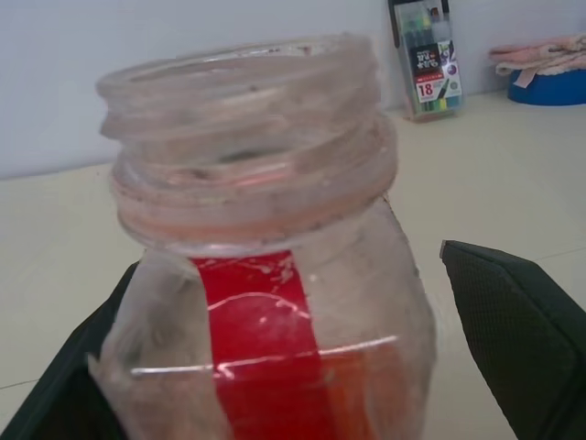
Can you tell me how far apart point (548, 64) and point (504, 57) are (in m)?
0.064

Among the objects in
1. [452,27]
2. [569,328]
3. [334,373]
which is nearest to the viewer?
[569,328]

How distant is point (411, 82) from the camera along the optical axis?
0.483 m

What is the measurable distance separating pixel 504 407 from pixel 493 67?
62.3 cm

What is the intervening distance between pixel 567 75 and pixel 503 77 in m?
0.110

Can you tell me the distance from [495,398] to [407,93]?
1.595 ft

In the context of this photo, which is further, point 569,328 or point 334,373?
point 334,373

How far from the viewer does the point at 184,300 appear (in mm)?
96

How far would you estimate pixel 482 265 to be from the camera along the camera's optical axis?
0.267 ft

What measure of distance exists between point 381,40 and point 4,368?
0.547 metres

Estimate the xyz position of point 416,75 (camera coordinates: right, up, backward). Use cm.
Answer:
(16.3, 19.6, -47.8)

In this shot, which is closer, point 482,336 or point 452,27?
point 482,336

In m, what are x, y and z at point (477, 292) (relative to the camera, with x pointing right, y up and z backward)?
(0.042, -0.016, -0.083)

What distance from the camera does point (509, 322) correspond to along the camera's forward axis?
7.1cm

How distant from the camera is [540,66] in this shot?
0.471 m

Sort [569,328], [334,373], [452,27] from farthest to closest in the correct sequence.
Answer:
1. [452,27]
2. [334,373]
3. [569,328]

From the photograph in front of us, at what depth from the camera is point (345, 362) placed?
8.6cm

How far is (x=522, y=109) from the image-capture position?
496mm

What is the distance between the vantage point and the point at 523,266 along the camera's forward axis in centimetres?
7.5

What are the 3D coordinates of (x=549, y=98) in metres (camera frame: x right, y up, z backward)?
(0.350, 0.170, -0.489)

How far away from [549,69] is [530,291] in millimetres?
539

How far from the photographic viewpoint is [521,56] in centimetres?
48.5
